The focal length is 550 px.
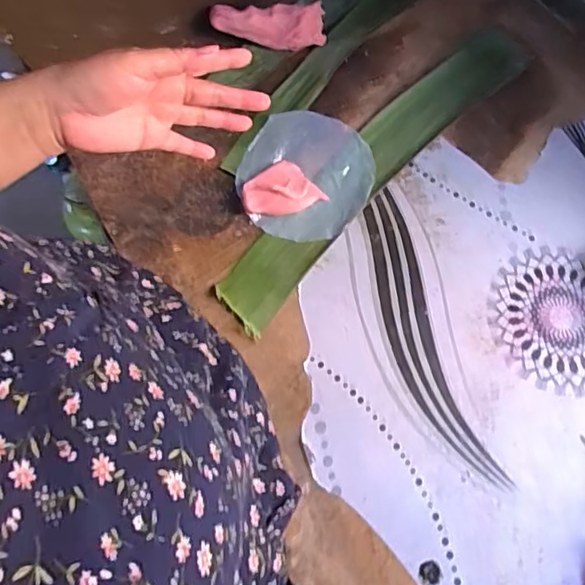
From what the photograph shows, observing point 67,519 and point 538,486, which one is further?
point 538,486

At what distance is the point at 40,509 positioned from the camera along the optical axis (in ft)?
0.731

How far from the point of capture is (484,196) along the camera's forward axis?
532mm

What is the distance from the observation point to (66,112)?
356 millimetres

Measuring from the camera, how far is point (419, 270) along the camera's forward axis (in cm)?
53.1

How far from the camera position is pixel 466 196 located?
533mm

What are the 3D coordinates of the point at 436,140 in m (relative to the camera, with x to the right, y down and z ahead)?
(0.155, -0.164, 0.550)

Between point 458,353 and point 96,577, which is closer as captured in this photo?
point 96,577

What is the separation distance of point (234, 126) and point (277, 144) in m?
0.137

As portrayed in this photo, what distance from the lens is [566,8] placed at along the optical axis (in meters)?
0.591

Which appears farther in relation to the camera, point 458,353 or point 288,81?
point 288,81

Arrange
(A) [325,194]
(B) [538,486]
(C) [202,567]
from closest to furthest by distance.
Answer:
1. (C) [202,567]
2. (B) [538,486]
3. (A) [325,194]

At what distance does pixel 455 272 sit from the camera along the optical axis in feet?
1.714

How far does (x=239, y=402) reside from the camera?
37.1 cm

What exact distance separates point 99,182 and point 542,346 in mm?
467

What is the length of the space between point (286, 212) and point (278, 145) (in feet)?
0.258

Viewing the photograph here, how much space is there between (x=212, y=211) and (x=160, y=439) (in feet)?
1.112

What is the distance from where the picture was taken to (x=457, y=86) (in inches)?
21.82

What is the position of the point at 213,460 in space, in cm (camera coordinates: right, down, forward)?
(-3.4, 7.4, 29.0)

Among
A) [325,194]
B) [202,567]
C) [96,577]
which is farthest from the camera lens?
[325,194]

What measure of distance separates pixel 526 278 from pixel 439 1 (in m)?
0.340

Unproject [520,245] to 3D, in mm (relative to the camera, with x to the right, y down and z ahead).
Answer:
(226, -50, 516)

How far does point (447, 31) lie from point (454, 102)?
3.70 inches
